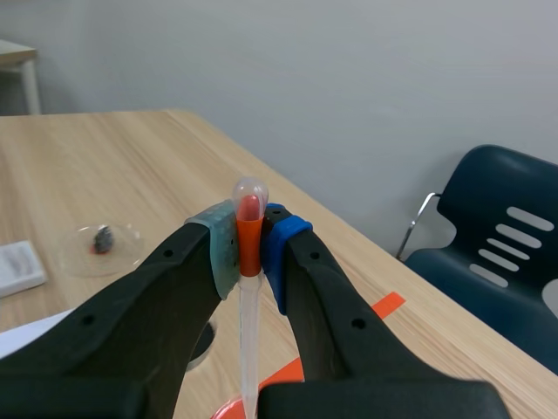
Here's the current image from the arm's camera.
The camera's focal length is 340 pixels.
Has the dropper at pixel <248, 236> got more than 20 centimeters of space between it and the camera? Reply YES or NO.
NO
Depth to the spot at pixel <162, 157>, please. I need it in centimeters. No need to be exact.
approx. 62 centimeters
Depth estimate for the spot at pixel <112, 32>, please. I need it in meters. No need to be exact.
approx. 0.99 meters
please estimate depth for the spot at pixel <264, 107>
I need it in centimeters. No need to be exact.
approx. 102 centimeters
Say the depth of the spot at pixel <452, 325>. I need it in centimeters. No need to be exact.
approx. 41 centimeters
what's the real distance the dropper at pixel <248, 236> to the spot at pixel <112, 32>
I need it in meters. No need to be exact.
approx. 1.14 meters
